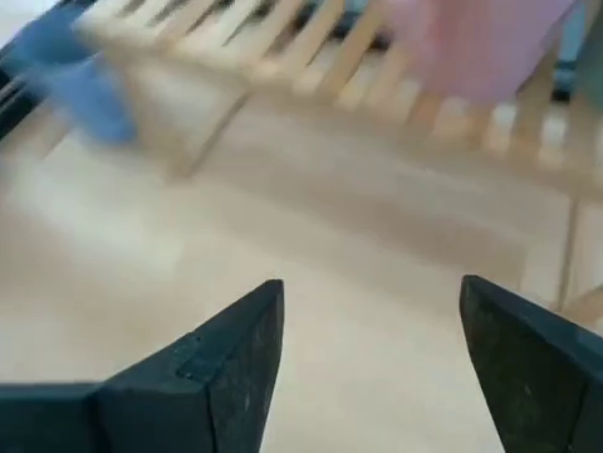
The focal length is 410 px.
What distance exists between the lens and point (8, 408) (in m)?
0.037

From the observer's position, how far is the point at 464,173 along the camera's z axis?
1.283ft

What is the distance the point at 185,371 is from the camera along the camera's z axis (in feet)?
0.200

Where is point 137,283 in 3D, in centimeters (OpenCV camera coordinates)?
(-14.0, 4.9, 36.2)

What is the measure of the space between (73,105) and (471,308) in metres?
0.394

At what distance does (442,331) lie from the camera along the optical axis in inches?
12.53

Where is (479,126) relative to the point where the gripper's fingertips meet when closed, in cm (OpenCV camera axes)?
(7.2, -7.0, 9.5)

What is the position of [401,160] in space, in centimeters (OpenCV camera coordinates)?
(10.1, -6.6, 40.5)

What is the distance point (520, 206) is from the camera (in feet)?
1.206

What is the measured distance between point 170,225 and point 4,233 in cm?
15.4

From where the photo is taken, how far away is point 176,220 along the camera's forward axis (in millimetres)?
392

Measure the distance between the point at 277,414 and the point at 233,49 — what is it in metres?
0.249

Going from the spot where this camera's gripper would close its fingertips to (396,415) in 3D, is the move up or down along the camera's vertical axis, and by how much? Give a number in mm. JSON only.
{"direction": "down", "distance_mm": 119}

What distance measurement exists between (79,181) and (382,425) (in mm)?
361

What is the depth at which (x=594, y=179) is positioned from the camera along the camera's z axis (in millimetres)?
183

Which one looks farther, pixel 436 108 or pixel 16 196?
pixel 16 196

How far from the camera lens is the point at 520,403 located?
0.246 feet

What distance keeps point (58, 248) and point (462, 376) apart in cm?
36.5

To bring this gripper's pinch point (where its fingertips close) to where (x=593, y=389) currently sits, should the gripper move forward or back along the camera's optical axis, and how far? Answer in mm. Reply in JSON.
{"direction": "back", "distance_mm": 52}

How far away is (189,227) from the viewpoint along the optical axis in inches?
15.23

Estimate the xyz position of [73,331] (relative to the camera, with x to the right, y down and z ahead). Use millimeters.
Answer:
(-184, 85, 346)

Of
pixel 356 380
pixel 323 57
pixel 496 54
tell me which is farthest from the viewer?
pixel 356 380

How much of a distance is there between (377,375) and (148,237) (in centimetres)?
23.5

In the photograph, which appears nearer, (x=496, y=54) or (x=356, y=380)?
(x=496, y=54)

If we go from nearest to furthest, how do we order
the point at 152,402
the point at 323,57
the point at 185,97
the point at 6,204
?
the point at 152,402
the point at 323,57
the point at 6,204
the point at 185,97

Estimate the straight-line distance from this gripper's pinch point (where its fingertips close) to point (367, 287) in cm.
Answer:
24.0
